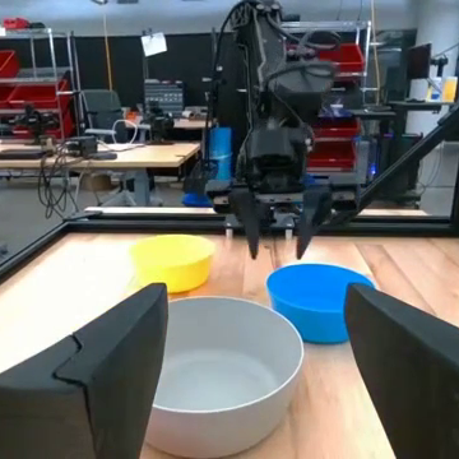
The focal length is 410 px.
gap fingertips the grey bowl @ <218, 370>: 30 centimeters
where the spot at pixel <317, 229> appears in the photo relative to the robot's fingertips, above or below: above
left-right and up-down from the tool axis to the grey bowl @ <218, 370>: left by 1 centimeter / down by 20 centimeters
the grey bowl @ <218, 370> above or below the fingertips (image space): below
